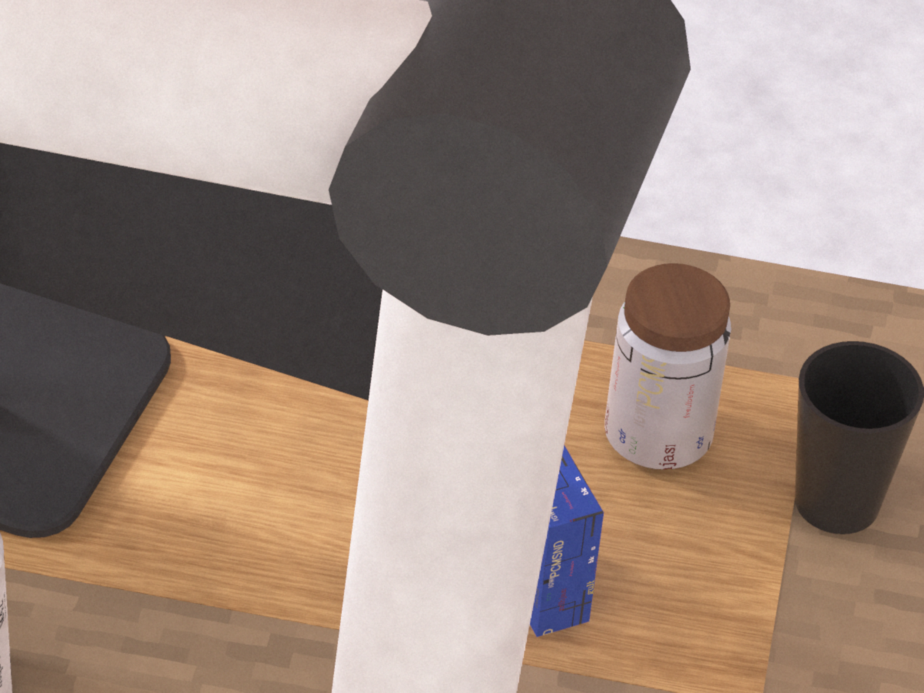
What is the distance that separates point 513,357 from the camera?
3.730ft

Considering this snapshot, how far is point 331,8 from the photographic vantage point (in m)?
1.099

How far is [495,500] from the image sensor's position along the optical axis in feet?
3.911

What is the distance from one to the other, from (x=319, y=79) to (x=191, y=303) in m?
0.717

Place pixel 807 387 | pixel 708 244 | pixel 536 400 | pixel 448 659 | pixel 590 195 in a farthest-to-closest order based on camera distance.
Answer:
pixel 708 244 → pixel 807 387 → pixel 448 659 → pixel 536 400 → pixel 590 195

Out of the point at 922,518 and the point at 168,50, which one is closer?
the point at 168,50

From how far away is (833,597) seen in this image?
73.07 inches

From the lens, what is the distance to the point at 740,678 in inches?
71.33

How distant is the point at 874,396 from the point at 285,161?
833 mm

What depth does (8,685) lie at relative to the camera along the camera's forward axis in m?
1.750

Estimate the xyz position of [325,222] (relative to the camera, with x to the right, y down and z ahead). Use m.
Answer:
(-0.069, -0.063, 1.714)

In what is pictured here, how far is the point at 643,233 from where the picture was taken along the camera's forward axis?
10.650 ft

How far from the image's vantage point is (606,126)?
3.500ft

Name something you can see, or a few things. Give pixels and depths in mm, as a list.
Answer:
- jar (667, 366): 1845 mm

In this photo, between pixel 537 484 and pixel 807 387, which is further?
pixel 807 387

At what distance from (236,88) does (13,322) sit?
87.9 cm

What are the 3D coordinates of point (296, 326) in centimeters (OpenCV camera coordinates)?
(-8.7, -1.1, 177.5)

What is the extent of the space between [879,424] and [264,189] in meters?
0.824
